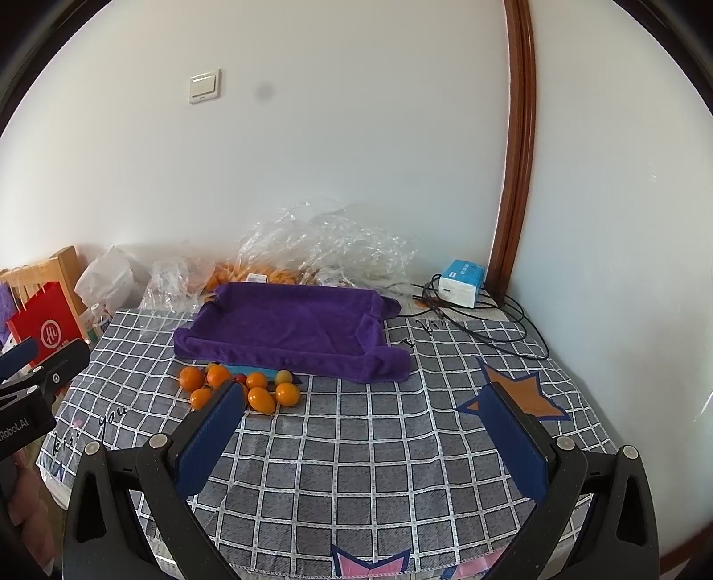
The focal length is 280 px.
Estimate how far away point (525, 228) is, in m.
0.610
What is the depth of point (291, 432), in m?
0.319
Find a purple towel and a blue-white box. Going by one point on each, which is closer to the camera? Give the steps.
Purple towel: pixel (323, 331), depth: about 48.7 cm
Blue-white box: pixel (461, 280), depth: about 58.5 cm
Comparison: 48.7 < 58.5
Closer to the camera: purple towel
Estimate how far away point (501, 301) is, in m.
0.658
